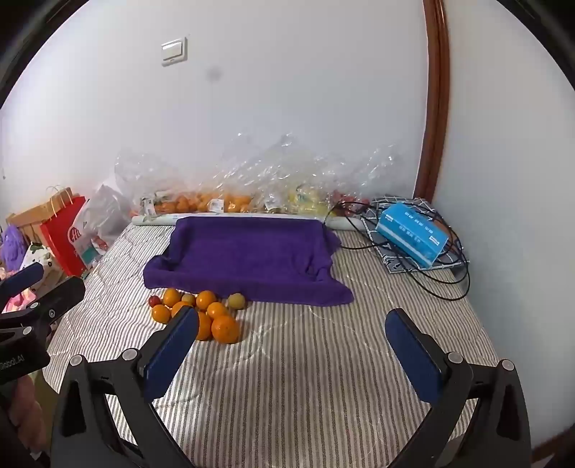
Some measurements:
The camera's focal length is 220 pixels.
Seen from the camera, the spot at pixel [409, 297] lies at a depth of 37 cm.
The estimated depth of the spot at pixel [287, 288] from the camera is 35 cm.
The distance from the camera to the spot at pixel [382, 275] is 42 cm.
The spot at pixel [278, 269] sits 43 cm from the camera.
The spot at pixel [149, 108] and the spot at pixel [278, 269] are 64 cm apart.
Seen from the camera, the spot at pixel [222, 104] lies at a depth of 51 cm.
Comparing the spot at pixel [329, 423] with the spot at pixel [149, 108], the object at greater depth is the spot at pixel [149, 108].
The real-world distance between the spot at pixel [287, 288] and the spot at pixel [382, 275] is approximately 20 cm.
